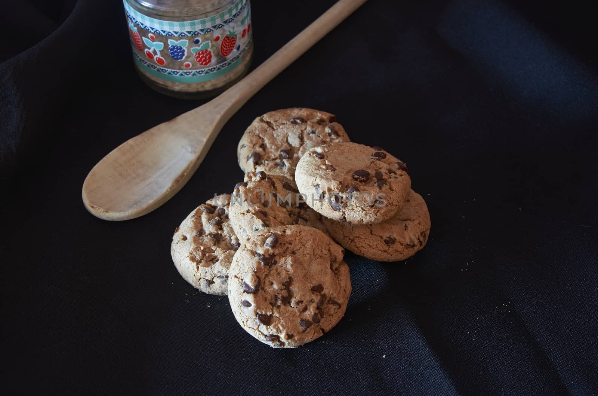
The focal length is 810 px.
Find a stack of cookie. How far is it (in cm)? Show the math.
Position in the image: (298, 225)
Edges: (210, 293), (384, 151)
Span in pixels = √((384 − 210)² + (293 − 151)²) = 225 px
Physical span ≈ 11.8 cm
Distance from the camera = focal length × physical span / span in pixels = 810 × 11.8 / 225 = 42.5 cm
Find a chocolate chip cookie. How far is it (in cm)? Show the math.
Position in the image: (288, 285)
Edges: (242, 325), (337, 244)
Span in pixels = √((337 − 242)² + (325 − 244)²) = 125 px
Physical span ≈ 6.3 cm
Distance from the camera = focal length × physical span / span in pixels = 810 × 6.3 / 125 = 40.8 cm
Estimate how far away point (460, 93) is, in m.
0.544
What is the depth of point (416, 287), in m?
0.444
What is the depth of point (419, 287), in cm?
44.4
